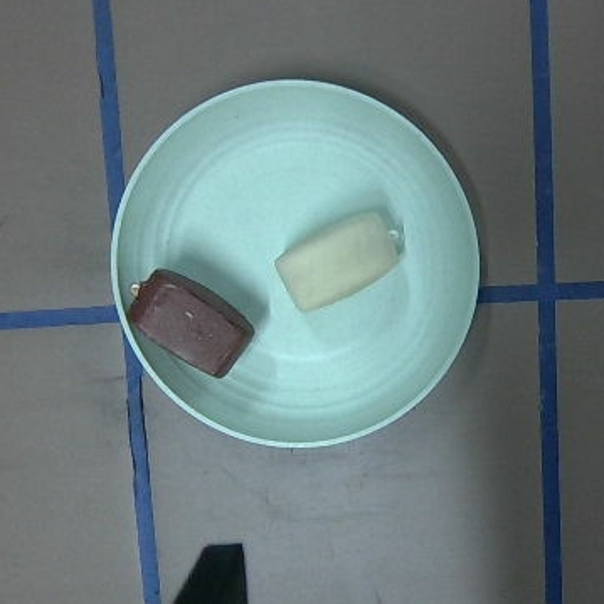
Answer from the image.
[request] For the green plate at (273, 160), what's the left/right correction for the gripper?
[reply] 9.5 centimeters left.
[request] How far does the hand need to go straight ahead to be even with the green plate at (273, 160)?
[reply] About 29.1 centimeters.
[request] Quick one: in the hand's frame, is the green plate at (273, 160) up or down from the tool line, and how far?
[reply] 9.5 centimeters up.
